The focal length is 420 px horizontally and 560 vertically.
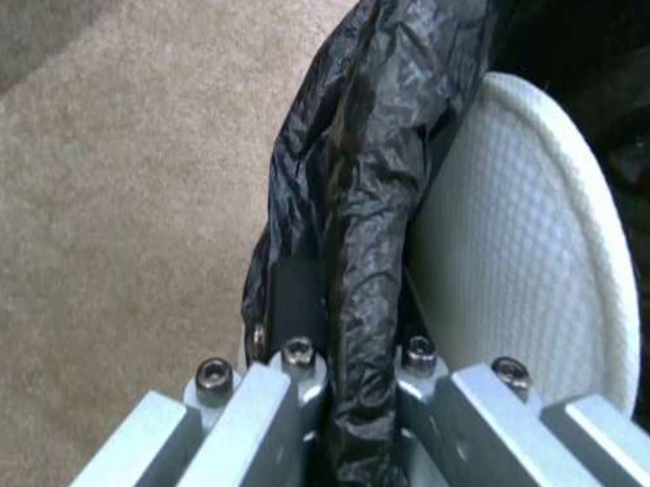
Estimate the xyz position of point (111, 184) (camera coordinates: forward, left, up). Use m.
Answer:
(0.420, 0.221, 0.046)

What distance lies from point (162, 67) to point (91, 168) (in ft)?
0.45

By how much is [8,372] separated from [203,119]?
27.8 centimetres

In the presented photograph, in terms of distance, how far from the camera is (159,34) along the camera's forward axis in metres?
0.51

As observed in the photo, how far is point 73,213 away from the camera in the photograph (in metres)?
0.40

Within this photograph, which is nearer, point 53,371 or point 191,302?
point 53,371

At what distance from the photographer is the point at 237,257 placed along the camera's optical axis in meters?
0.44

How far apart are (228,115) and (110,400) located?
27.8 centimetres

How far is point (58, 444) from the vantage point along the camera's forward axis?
0.32 meters

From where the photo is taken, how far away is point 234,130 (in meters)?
0.50

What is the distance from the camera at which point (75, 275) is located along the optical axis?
1.230 feet

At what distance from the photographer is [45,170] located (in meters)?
0.40

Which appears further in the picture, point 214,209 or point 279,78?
point 279,78

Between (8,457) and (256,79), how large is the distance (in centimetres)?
40.4

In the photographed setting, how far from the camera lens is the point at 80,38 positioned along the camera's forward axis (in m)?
0.47

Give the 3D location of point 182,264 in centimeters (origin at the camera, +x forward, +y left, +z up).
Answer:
(41.7, 14.4, -1.6)

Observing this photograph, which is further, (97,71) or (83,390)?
(97,71)
